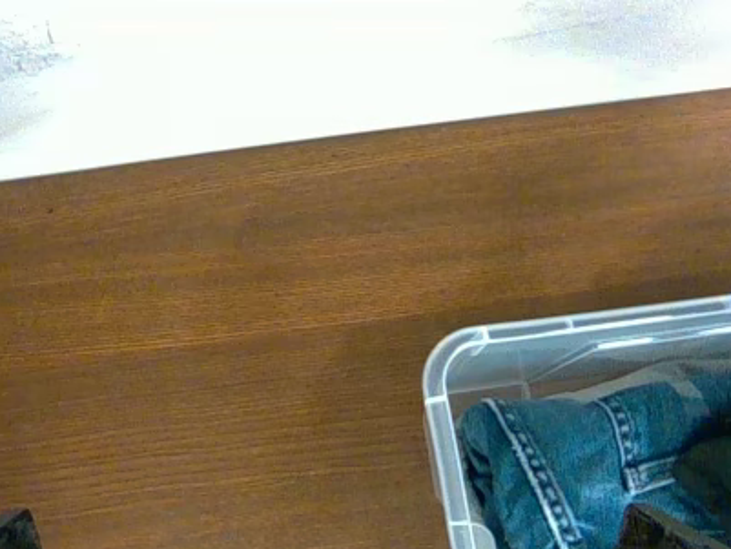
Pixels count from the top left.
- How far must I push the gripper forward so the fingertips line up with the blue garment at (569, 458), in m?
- 0.17 m
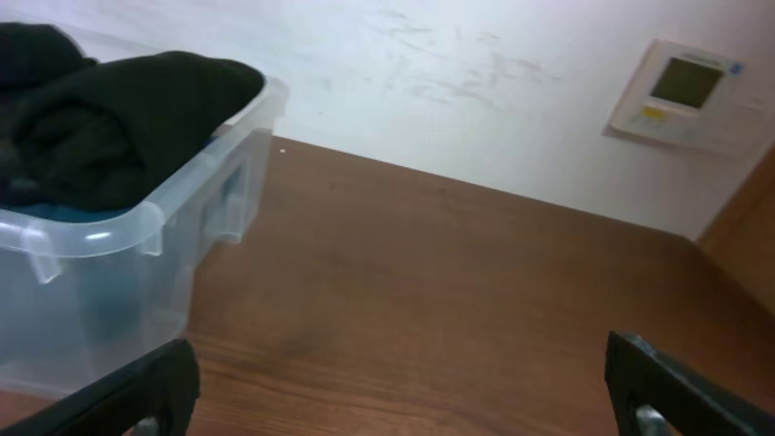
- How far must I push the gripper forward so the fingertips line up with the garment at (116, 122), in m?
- 0.14 m
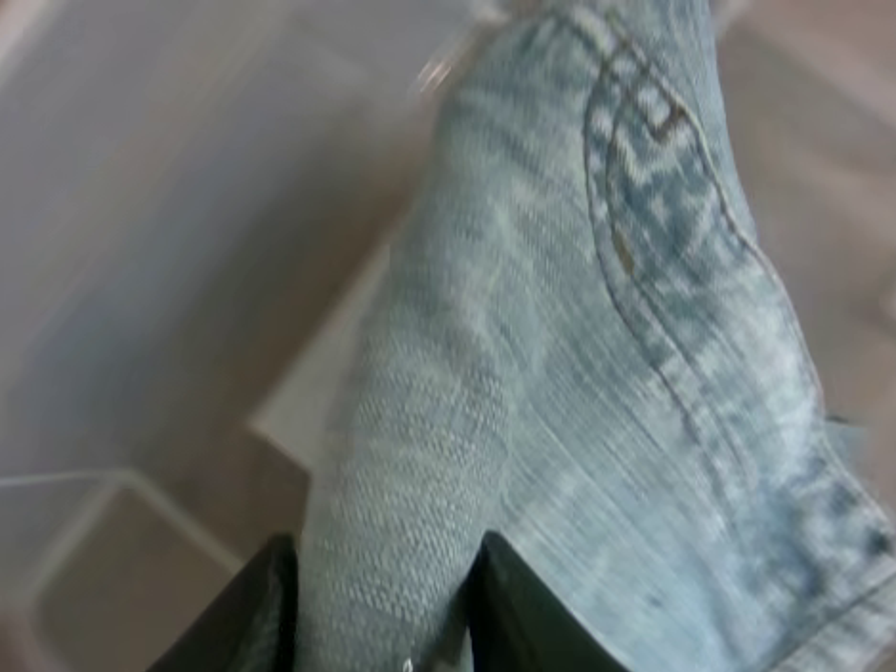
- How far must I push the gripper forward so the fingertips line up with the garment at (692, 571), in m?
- 0.07 m
